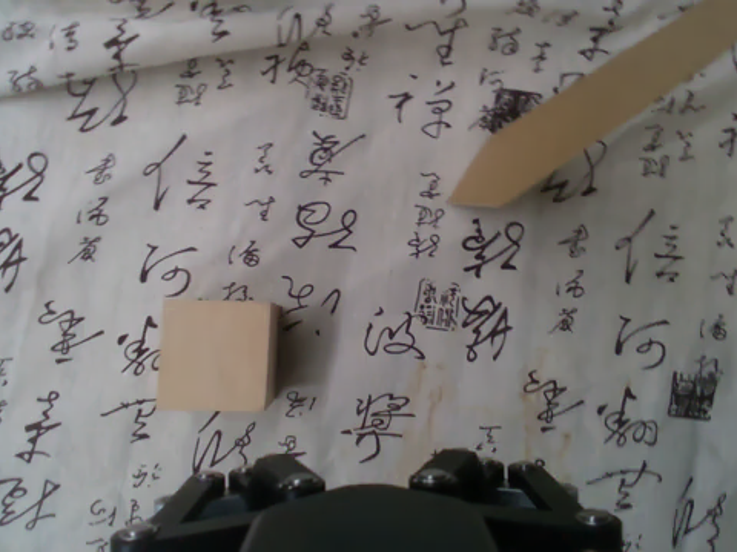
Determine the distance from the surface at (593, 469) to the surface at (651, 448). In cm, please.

4.0 cm

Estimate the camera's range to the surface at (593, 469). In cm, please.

43.8 cm

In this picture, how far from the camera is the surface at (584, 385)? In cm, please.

44.3 cm

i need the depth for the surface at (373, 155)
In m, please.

0.449 m

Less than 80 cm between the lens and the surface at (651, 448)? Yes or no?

Yes

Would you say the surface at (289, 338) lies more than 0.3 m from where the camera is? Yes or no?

Yes

